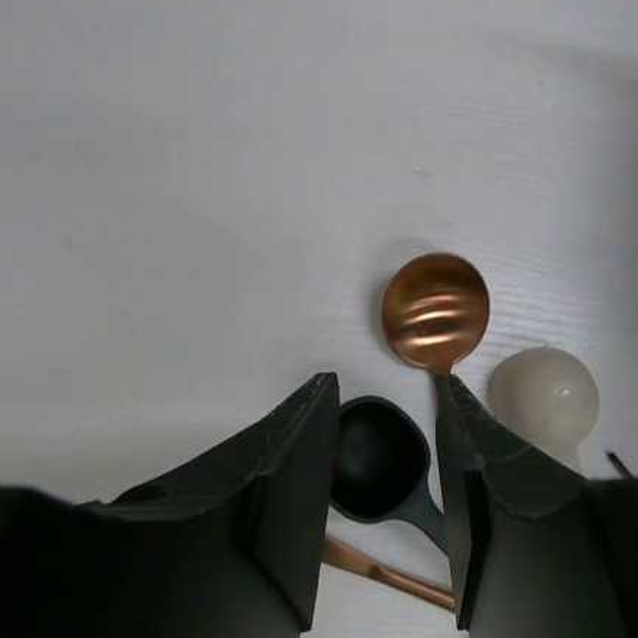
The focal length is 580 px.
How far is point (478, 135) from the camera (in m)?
0.278
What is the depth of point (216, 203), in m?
0.248
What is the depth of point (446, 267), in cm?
24.1
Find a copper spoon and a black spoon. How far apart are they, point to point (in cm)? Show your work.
Copper spoon: pixel (434, 308), depth ≈ 24.0 cm
Black spoon: pixel (382, 462), depth ≈ 23.3 cm
Offset in the image plane ≈ 6.6 cm
Depth offset = 24.0 - 23.3 = 0.7 cm
Distance = √(offset in the image plane² + depth offset²) = √(6.6² + 0.7²) = 6.6 cm
